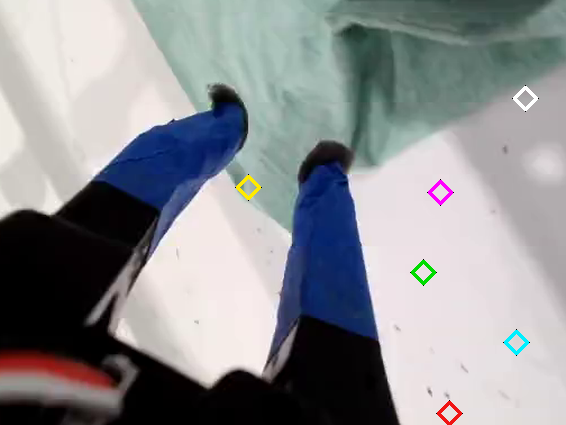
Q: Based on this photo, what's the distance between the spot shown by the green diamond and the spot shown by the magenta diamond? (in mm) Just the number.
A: 44
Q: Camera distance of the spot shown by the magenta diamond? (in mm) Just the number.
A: 246
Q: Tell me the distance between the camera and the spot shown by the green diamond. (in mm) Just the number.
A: 267
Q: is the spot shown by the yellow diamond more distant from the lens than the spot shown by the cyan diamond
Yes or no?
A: yes
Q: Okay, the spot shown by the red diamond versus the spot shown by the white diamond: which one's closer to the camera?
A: spot shown by the white diamond
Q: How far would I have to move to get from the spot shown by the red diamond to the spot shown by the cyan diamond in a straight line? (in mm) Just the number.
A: 64
